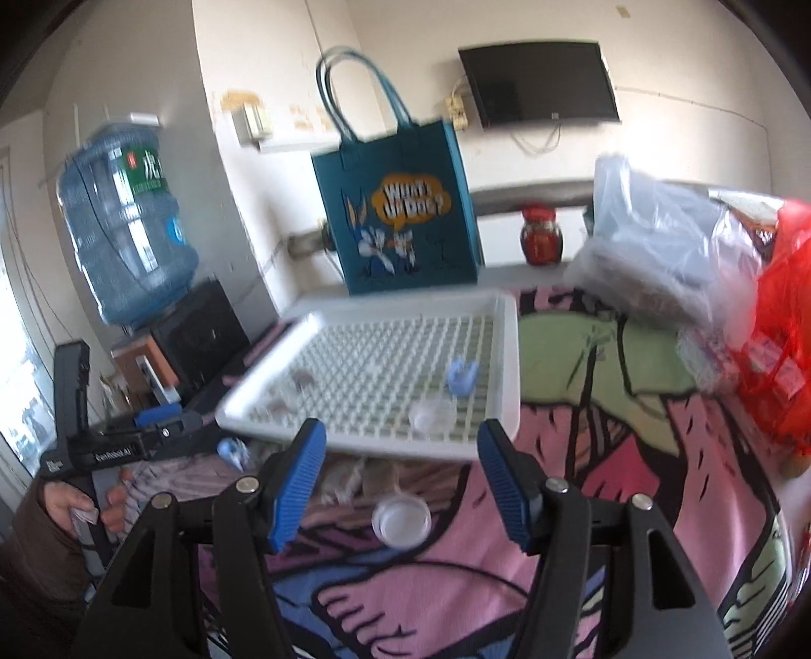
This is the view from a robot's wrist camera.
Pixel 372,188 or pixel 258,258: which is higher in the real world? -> pixel 372,188
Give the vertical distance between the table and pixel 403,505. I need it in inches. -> 0.0
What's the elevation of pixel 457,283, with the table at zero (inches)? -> 0.0
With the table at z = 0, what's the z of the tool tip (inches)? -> 4.3
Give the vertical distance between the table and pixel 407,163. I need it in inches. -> 8.6
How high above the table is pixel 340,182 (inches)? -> 8.5
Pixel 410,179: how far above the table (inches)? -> 7.4
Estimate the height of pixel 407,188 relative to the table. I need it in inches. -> 6.8
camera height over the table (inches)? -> 8.0
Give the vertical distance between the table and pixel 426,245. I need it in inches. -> 2.7
